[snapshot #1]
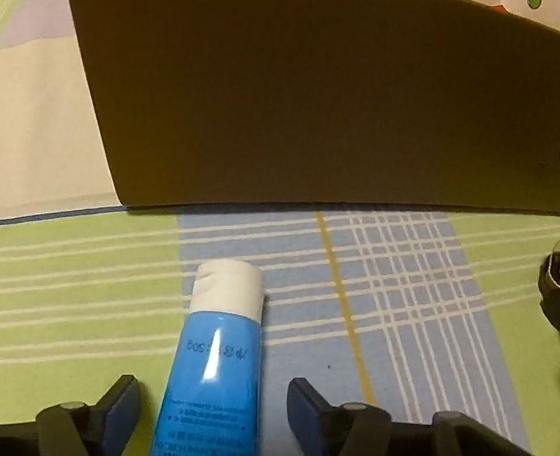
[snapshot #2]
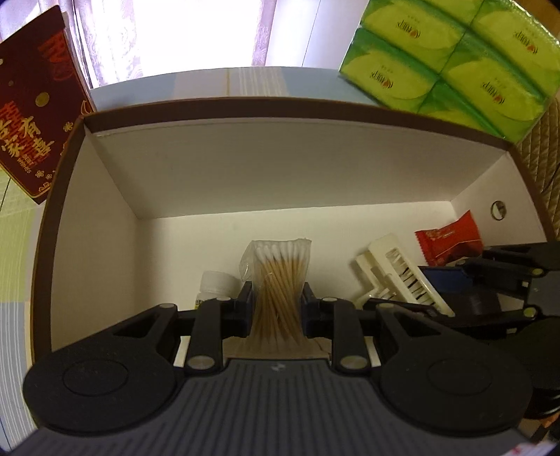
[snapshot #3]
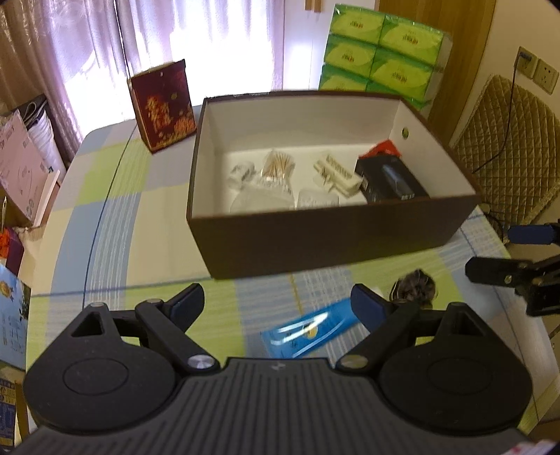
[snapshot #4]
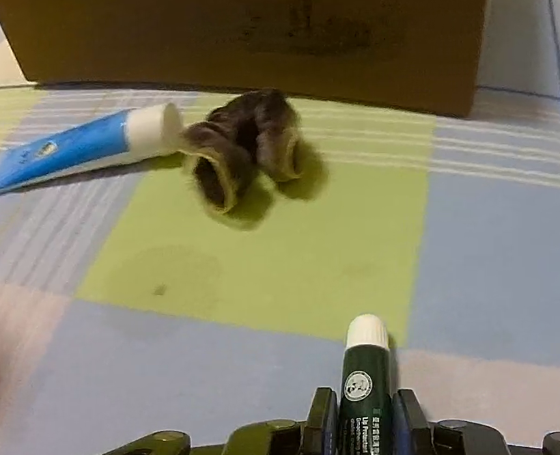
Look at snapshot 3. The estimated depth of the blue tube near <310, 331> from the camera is 26.3 cm.
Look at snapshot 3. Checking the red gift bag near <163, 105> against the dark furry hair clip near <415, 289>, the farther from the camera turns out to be the red gift bag.
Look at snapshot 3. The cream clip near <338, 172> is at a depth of 38.8 cm.
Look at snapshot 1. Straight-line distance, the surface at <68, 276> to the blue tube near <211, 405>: 9.5 cm.
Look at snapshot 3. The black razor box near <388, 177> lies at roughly 35.9 cm from the camera.
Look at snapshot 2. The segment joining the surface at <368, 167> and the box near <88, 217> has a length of 18.5 cm.
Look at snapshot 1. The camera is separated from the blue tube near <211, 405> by 13.0 cm.
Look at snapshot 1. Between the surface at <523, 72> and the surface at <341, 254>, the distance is 11.9 cm.
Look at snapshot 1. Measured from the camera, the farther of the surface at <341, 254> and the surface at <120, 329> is the surface at <341, 254>.
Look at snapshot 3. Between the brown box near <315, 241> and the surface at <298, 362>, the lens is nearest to the surface at <298, 362>.
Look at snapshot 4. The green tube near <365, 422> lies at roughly 12.5 cm from the camera.
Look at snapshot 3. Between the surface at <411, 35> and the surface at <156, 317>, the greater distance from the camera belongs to the surface at <411, 35>.
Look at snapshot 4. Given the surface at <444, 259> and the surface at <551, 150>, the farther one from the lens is the surface at <551, 150>.
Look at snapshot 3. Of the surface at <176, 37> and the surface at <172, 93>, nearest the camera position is the surface at <172, 93>.
